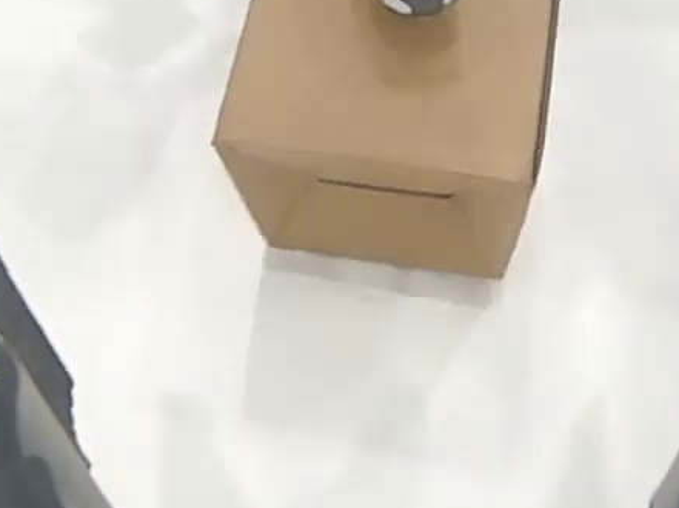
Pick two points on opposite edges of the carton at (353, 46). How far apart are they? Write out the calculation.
True span ≈ 8.3 cm
Edges: (243, 30), (552, 77)
Span in pixels = √((552 − 243)² + (77 − 30)²) = 313 px
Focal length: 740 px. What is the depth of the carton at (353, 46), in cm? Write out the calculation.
Depth = focal length × true span / span in pixels = 740 × 8.3 / 313 = 19.6 cm
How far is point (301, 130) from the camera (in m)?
0.187
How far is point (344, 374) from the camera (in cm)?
22.9
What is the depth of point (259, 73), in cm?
19.4
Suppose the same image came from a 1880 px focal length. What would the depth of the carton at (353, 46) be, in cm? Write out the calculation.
Depth = focal length × true span / span in pixels = 1880 × 8.3 / 313 = 49.9 cm
